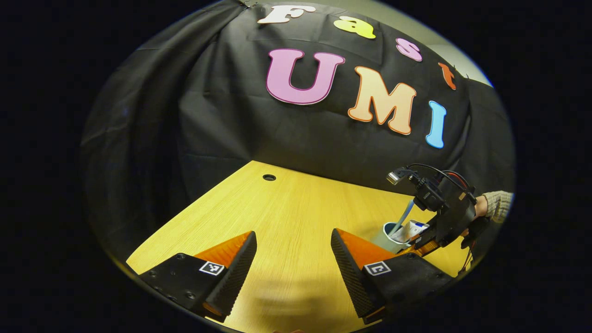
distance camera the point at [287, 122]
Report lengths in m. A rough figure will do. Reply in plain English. Roughly 0.60 m.
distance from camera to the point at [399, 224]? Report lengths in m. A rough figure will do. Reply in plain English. Depth: 0.26 m.
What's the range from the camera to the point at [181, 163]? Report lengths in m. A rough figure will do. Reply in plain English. The camera is 0.60 m from the point at [181, 163].
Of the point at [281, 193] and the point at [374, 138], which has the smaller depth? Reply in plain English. The point at [281, 193] is nearer.
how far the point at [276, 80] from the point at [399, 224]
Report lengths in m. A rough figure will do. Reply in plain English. About 0.70 m apart.
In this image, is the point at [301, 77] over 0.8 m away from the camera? no
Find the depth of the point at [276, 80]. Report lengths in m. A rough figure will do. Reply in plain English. 0.51 m.
